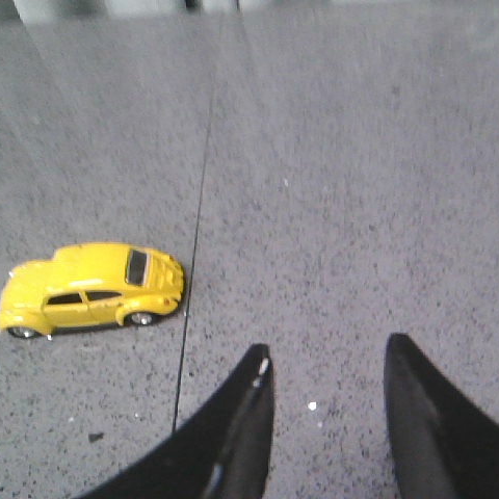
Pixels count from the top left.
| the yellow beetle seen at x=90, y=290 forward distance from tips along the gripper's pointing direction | 163 millimetres. |
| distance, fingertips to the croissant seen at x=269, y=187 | Can't see any croissant. |
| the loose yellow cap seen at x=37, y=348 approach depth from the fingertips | No loose yellow cap in view. |
